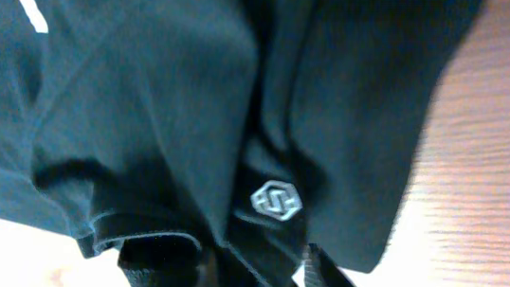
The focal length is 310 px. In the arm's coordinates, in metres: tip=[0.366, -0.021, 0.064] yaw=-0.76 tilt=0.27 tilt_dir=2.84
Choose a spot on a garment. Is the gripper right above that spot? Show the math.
Garment: at (191, 93)
Where the gripper would land: (290, 161)
Error right in the picture ≈ -0.049 m
Error up in the picture ≈ 0.030 m
Picture right, in the arm's axes = (cos(yaw), sin(yaw)) = (cos(-0.76), sin(-0.76)) = (0.725, -0.689)
Picture up, in the arm's axes = (-sin(yaw), cos(yaw)) = (0.689, 0.725)
Move = error right × picture right + error up × picture up = -0.049 × (0.725, -0.689) + 0.030 × (0.689, 0.725) = (-0.015, 0.056) m
Target = tip + move = (0.366, -0.021) + (-0.015, 0.056) = (0.351, 0.035) m
Length of the move = √((-0.015)² + 0.056²) = 0.058 m
Lined up (within 0.02 m)? 0.058 ≥ 0.02, so no
